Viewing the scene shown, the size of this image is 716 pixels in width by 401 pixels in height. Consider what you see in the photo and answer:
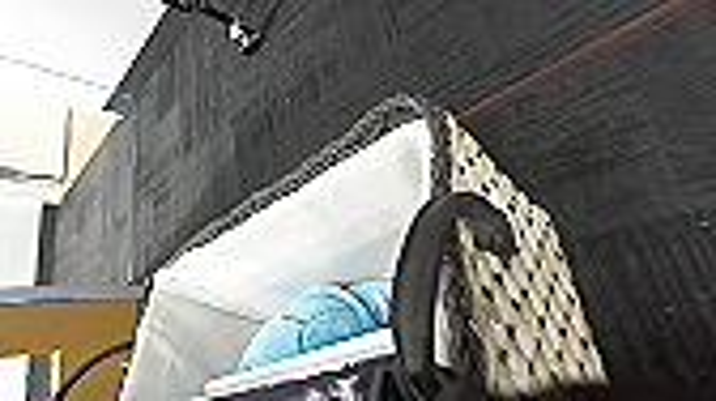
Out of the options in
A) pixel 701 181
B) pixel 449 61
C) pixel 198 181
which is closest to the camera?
pixel 701 181

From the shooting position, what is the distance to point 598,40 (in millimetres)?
500

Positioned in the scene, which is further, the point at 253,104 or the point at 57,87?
the point at 57,87

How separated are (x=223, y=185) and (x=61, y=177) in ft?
7.580

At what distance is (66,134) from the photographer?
2778 millimetres

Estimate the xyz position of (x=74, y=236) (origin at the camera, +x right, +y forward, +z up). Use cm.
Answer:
(-177.3, 240.7, -21.5)

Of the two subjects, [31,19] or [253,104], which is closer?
[253,104]

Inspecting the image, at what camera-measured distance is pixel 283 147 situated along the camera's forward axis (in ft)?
3.173

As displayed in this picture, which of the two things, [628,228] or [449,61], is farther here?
[449,61]

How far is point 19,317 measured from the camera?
121.5cm

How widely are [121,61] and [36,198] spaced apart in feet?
5.412

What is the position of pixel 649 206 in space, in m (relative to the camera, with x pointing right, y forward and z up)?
(0.362, 0.443, -0.004)

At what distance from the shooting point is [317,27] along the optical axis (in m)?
0.926

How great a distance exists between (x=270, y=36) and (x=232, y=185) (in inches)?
17.67

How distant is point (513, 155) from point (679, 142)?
7.47 inches

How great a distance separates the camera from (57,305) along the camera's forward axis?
1.282m

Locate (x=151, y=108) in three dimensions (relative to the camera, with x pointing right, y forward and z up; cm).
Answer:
(-89.3, 168.9, 43.2)

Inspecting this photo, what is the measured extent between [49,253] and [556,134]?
3347 millimetres

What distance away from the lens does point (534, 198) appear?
53.3 centimetres

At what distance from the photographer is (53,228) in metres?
2.798

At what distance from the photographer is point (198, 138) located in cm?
132.0

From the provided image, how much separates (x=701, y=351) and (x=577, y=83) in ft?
1.153

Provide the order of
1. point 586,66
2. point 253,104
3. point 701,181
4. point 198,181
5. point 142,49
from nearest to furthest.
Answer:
point 701,181
point 586,66
point 253,104
point 198,181
point 142,49
